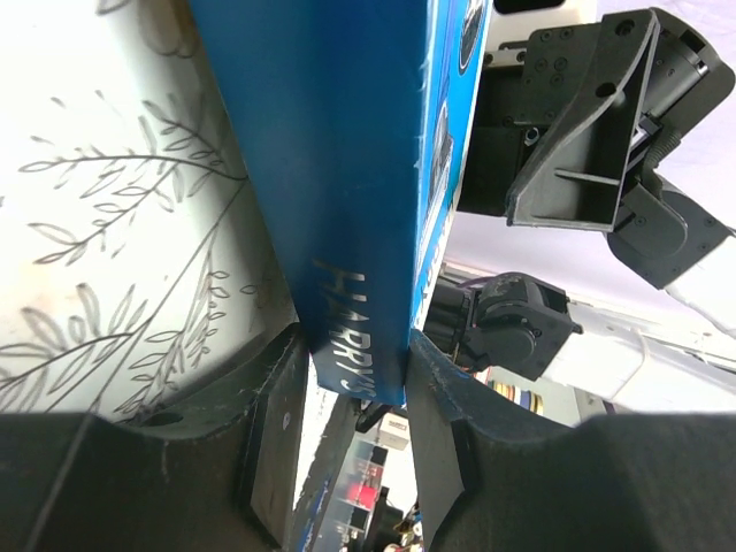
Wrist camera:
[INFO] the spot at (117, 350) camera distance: 7.5 cm
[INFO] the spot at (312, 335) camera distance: 13.4 cm
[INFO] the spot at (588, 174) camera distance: 21.3 cm
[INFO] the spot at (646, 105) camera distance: 27.5 cm
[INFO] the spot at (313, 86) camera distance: 6.2 cm
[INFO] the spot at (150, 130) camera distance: 6.9 cm
